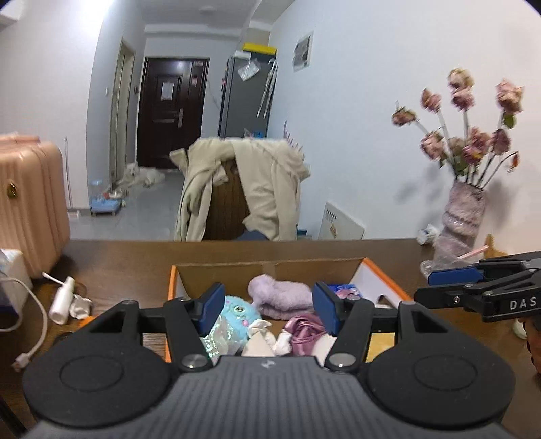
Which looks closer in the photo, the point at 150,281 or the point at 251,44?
the point at 150,281

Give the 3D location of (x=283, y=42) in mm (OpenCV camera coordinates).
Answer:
(157, -2106, 2336)

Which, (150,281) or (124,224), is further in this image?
(124,224)

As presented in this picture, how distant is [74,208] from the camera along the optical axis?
211.7 cm

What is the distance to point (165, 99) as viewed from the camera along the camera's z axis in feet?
12.459

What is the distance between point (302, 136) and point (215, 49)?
10.387ft

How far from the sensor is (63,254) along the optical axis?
41.1 cm

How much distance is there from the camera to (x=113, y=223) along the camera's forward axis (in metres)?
2.168

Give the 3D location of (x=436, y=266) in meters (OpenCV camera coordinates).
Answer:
(0.420, 0.104, 0.528)

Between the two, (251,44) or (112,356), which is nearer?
(112,356)

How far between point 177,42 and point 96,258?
4.581 meters

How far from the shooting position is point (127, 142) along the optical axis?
3506mm

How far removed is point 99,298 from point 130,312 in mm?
343

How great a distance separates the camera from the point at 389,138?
1.033 m

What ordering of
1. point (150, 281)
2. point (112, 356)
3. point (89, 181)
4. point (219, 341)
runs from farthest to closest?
1. point (89, 181)
2. point (150, 281)
3. point (219, 341)
4. point (112, 356)

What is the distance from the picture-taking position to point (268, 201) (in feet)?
3.514

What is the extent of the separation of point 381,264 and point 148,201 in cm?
287.3

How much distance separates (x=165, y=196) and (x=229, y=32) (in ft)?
9.819

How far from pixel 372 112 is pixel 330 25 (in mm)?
931

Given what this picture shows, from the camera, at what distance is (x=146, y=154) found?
405.9 cm

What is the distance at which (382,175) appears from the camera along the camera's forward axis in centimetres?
109.7

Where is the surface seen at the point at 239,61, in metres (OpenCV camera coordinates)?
(-0.338, -1.865, 2.430)

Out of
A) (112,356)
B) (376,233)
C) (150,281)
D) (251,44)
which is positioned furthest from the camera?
(251,44)
